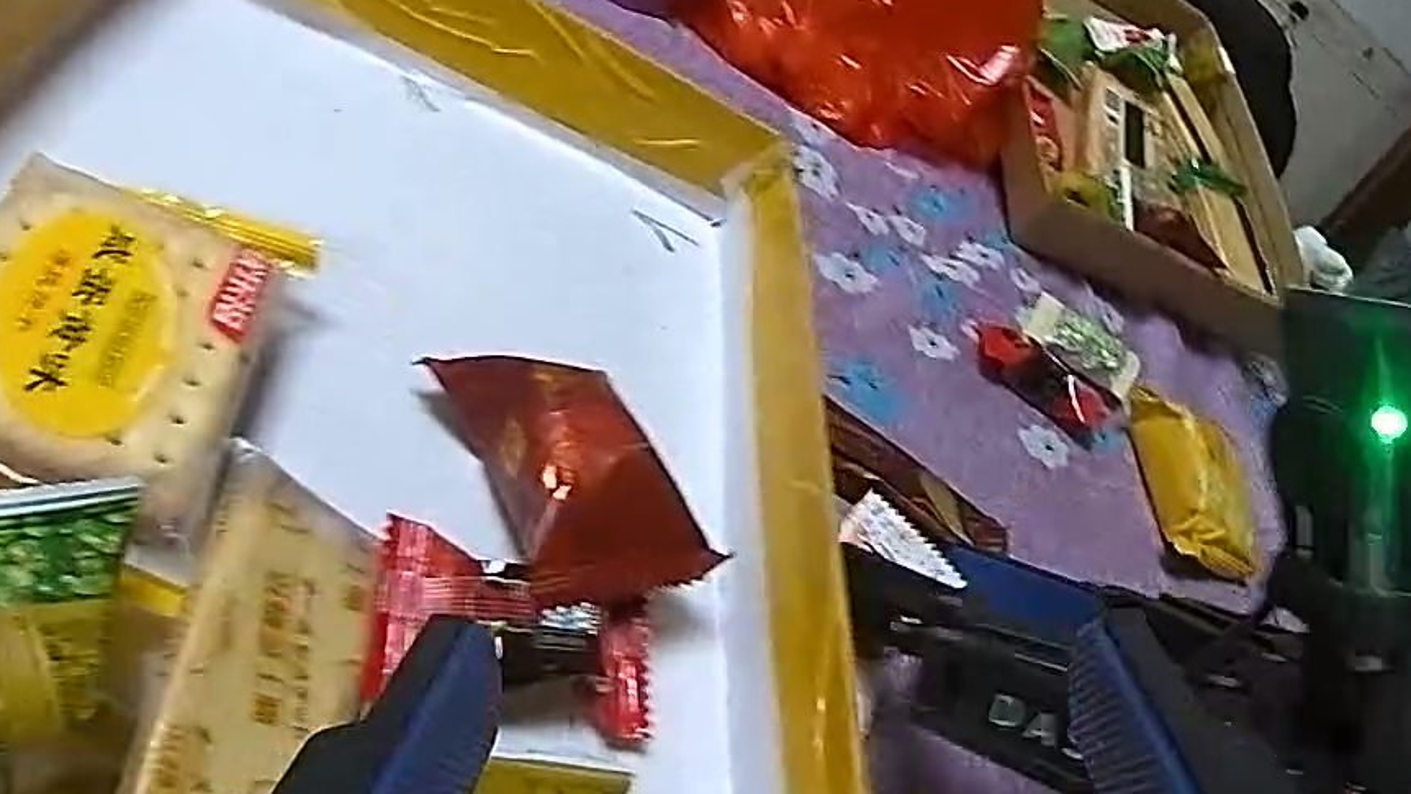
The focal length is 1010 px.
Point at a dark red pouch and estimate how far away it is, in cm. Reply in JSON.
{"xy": [572, 469], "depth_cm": 20.1}
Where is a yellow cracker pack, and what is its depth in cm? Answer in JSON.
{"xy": [81, 338], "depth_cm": 16.0}
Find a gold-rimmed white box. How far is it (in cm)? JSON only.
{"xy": [801, 436], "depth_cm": 25.0}
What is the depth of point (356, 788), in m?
0.082
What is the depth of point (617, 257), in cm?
30.9
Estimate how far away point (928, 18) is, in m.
0.470
